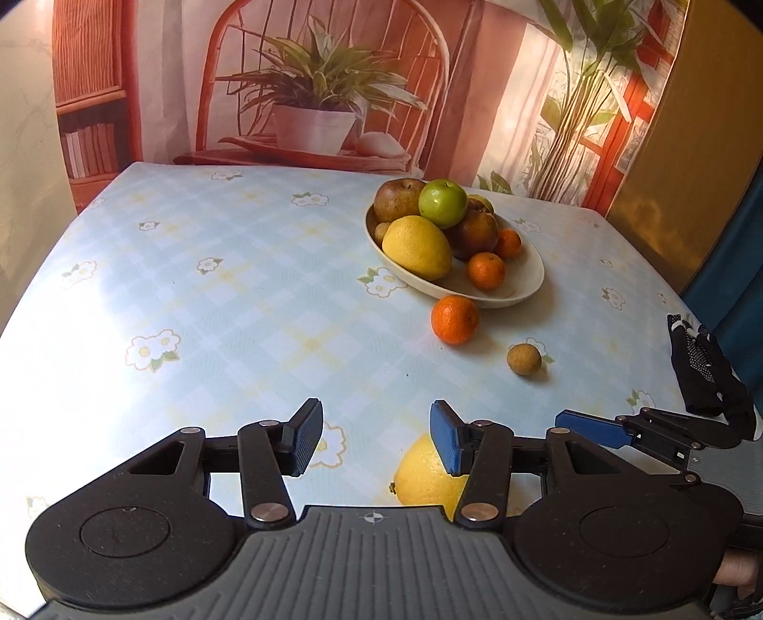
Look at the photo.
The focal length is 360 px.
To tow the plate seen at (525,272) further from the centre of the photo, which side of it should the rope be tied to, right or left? right
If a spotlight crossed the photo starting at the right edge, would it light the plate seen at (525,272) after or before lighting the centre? before
